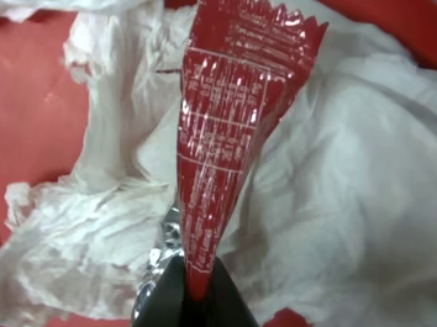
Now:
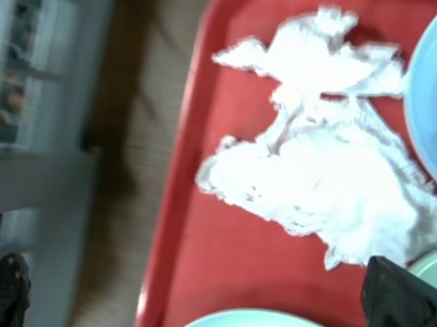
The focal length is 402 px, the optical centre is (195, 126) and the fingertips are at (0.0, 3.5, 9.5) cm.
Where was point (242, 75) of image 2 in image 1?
out of view
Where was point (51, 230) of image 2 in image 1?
out of view
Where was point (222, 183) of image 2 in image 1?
[54, 288]
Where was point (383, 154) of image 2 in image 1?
[362, 82]
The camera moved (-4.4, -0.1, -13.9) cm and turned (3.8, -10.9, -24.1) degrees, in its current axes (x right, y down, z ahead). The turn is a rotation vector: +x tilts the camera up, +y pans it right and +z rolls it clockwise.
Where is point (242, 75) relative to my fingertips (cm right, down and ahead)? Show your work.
Same point in image 1: out of view, so can't triangulate
Depth by eye ≈ 26.4 cm
Right of the camera = (x - centre x) · depth / focal length = (242 - 195) · 26.4 / 402 = 3.1 cm
Down from the camera = (y - centre y) · depth / focal length = (75 - 126) · 26.4 / 402 = -3.3 cm
From the fingertips = (right, down, depth) - fingertips = (3.1, -3.3, 26.4) - (0.0, 3.5, 9.5) = (3.1, -6.8, 16.9) cm
Would closing now pinch that exact spot? no
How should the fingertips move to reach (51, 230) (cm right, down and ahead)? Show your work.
Same point in image 1: out of view, so can't triangulate
Depth by eye ≈ 27.8 cm
Right of the camera = (x - centre x) · depth / focal length = (51 - 195) · 27.8 / 402 = -10.0 cm
Down from the camera = (y - centre y) · depth / focal length = (230 - 126) · 27.8 / 402 = 7.2 cm
From the fingertips = (right, down, depth) - fingertips = (-10.0, 7.2, 27.8) - (0.0, 3.5, 9.5) = (-10.0, 3.7, 18.3) cm
Would closing now pinch that exact spot? no
